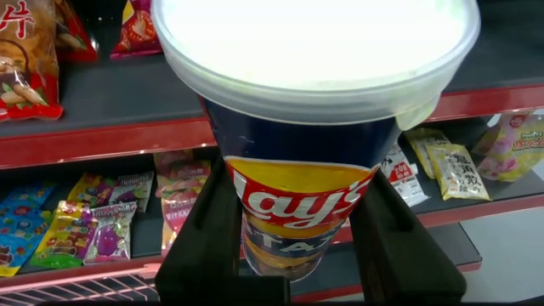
measured depth of the surface at x=488, y=271 ... 1119 mm
deeper of the surface at x=103, y=124 and the surface at x=38, y=290 ... the surface at x=38, y=290
more remote of the surface at x=444, y=194 and the surface at x=26, y=150 ... the surface at x=444, y=194
farther target (the surface at x=38, y=240, the surface at x=470, y=240) ... the surface at x=470, y=240
measured distance the surface at x=444, y=194 to the surface at x=38, y=240 ... 1092 mm
